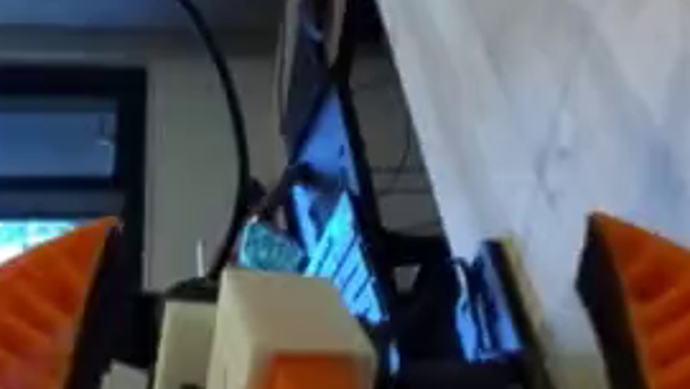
The extra depth of point <288, 240> over the holder seen at <276, 341> is 86.3 centimeters.
The extra depth of point <479, 250> over point <630, 194> is 15.0 centimeters.
The extra depth of point <472, 95> over point <487, 367> is 10.4 centimeters.
From the lens, point <291, 113> is about 188.2 centimeters away.
The depth at point <288, 128> is 192.2 centimeters.
The distance from point <472, 95> to the holder seen at <276, 341> is 37.7 centimeters.
The distance separating point <479, 250> and point <291, 113> is roughly 137.5 centimeters.
